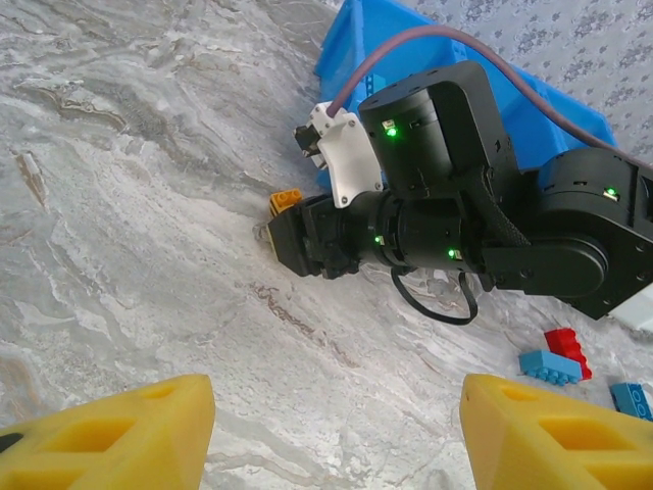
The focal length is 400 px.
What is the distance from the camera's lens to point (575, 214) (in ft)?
0.617

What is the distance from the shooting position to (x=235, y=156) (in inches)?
16.22

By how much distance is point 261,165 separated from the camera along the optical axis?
16.60 inches

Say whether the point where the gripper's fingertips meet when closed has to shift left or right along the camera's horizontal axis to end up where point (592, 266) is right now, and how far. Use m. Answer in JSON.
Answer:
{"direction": "right", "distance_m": 0.121}

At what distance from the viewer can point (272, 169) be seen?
42.7cm

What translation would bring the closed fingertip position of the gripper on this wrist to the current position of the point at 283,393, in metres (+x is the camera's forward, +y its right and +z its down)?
(0.236, -0.041, 0.087)

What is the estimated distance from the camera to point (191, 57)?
1.456 feet

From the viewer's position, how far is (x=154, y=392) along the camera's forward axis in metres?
0.080

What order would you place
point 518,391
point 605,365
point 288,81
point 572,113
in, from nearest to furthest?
1. point 518,391
2. point 288,81
3. point 605,365
4. point 572,113

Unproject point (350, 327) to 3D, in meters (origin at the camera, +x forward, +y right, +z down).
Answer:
(0.385, 0.018, 0.078)

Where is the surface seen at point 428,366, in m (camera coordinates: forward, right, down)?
(0.405, 0.098, 0.123)

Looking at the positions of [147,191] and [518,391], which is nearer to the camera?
[518,391]

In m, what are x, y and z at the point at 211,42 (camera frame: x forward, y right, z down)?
(0.469, -0.142, -0.240)

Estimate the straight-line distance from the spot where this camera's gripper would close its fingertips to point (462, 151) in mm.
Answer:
165

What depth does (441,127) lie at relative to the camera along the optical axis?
214 millimetres

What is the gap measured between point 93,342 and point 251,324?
0.118 m

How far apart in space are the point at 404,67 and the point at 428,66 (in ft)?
0.102

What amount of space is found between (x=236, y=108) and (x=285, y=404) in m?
0.311

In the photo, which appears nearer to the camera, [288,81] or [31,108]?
[31,108]

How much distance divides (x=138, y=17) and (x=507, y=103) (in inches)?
19.55

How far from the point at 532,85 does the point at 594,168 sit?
1.393 feet

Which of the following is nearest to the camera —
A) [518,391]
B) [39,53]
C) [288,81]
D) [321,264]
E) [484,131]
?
[518,391]

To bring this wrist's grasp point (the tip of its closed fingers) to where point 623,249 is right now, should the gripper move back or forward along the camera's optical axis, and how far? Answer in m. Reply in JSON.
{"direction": "forward", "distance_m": 0.092}

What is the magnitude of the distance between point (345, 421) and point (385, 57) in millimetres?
443

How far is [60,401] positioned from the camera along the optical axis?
0.261 m

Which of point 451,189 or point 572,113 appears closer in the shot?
point 451,189

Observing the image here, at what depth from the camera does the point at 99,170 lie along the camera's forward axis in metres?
0.341
